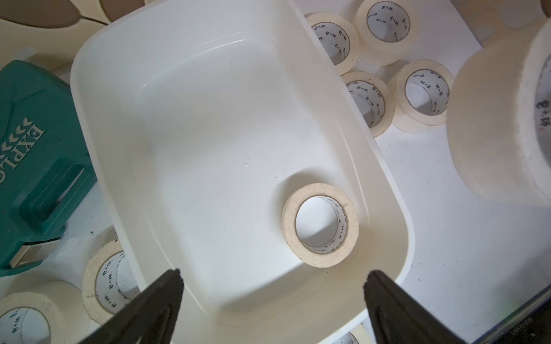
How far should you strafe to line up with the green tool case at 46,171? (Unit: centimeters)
left: 31.8
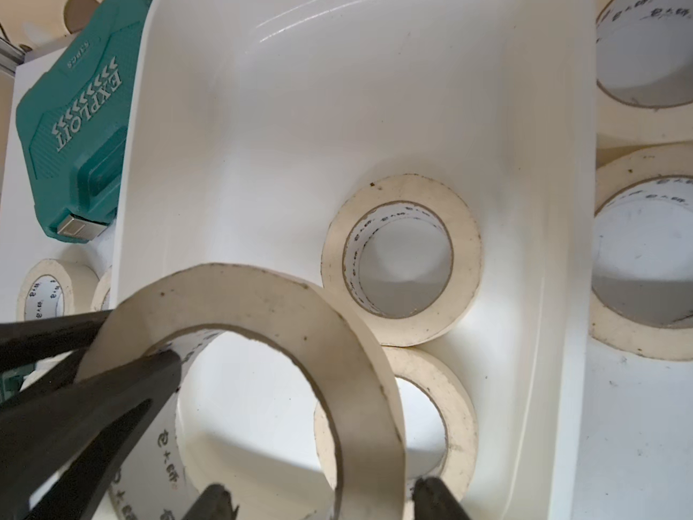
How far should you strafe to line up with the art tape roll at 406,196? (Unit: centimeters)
right: 6.6
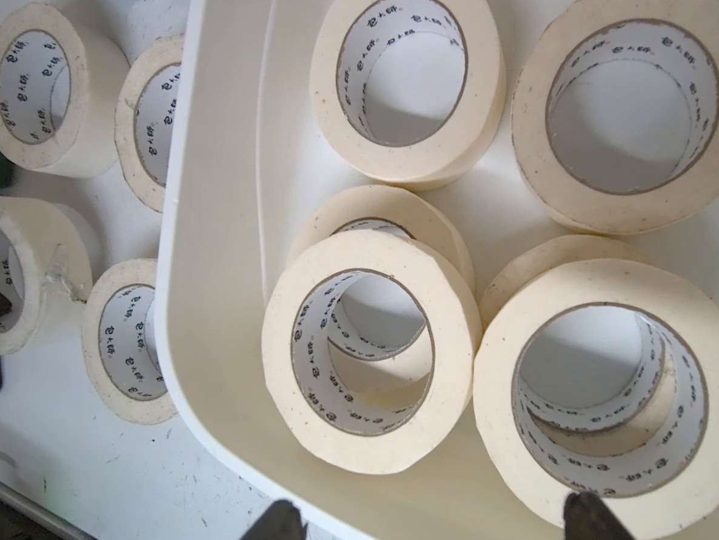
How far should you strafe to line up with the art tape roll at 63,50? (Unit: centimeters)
left: 27.5
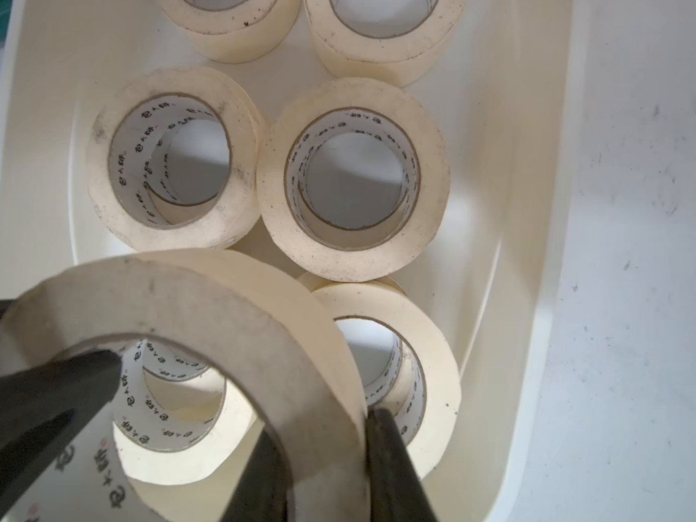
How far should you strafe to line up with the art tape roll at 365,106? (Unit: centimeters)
right: 2.7
